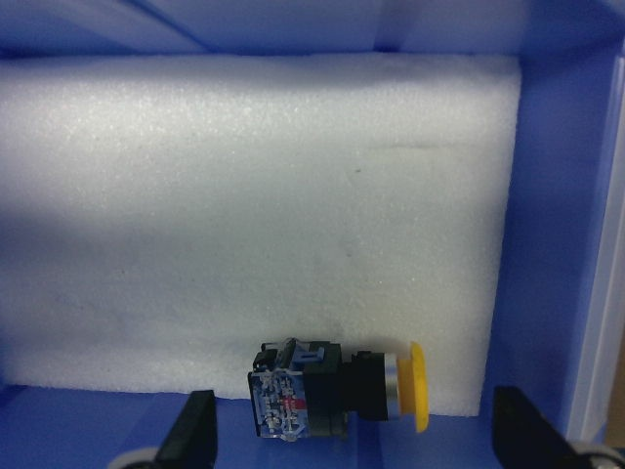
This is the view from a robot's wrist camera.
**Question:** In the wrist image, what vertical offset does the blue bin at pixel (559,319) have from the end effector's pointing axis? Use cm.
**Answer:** up by 2.2 centimeters

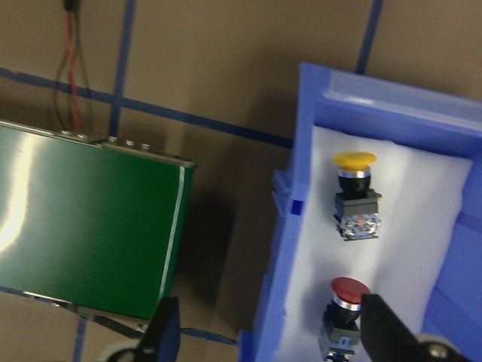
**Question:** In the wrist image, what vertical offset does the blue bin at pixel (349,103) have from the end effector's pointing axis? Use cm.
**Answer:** up by 11.3 centimeters

